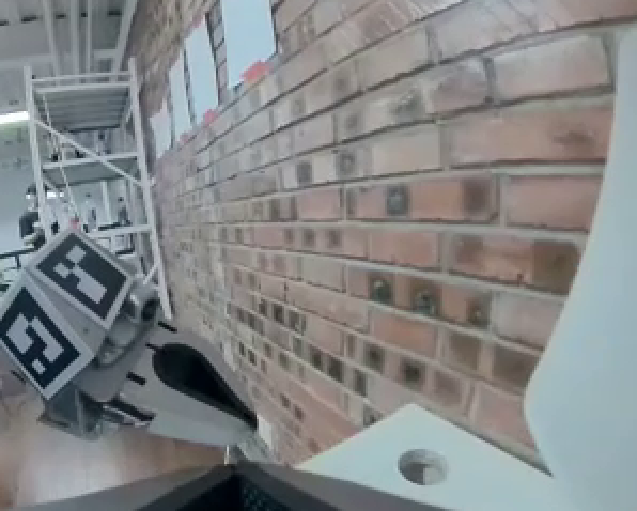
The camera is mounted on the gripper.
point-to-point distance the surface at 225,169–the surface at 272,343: 485 mm
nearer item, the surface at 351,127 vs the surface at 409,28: The surface at 409,28
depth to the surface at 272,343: 785 mm
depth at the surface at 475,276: 369 mm
